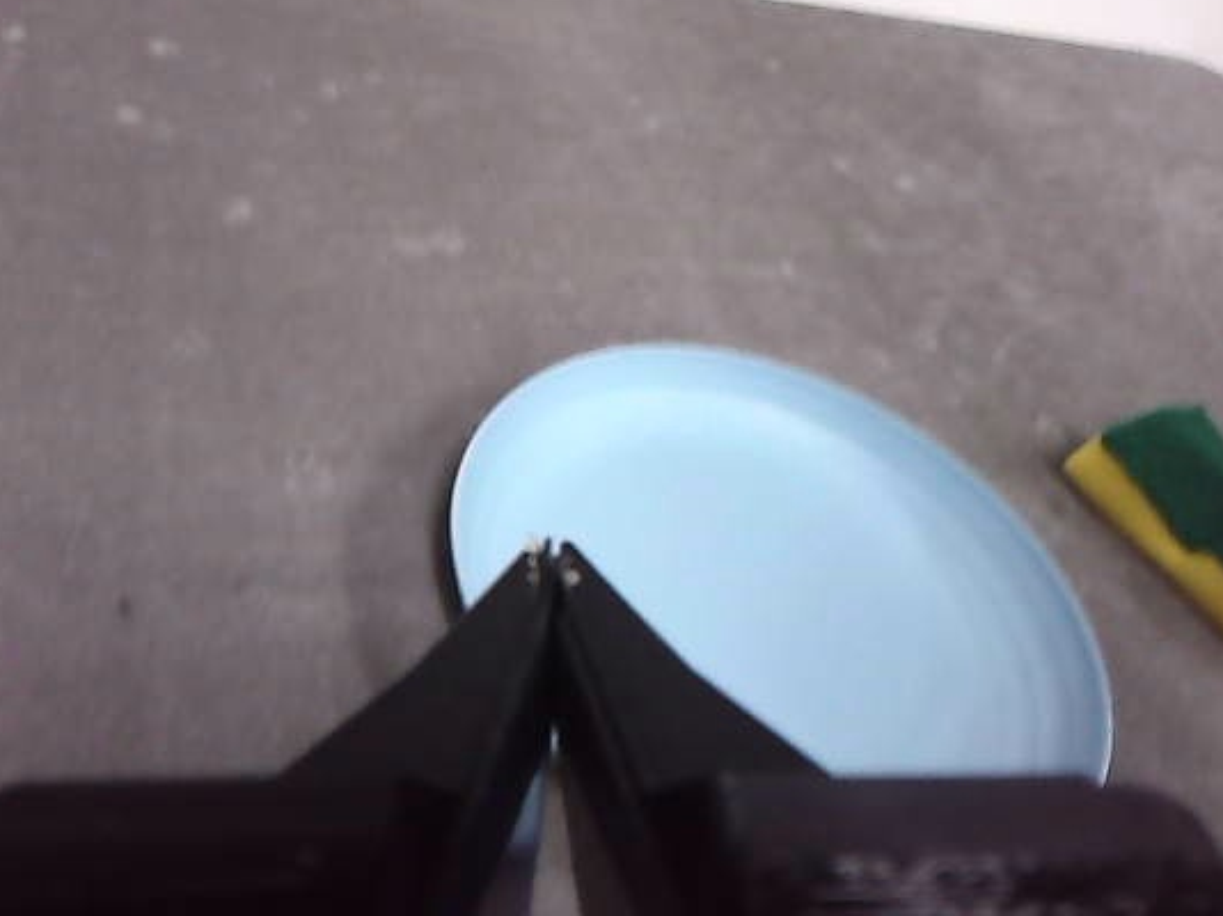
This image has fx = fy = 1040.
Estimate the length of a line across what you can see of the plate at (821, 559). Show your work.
True size ≈ 20.7 cm
Opposite edges: (489, 416), (1109, 706)
Size in the image = √((1109 - 489)² + (706 - 416)²) = 684 px
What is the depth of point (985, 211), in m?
0.62
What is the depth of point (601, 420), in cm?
36.6
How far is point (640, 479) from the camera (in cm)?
35.7
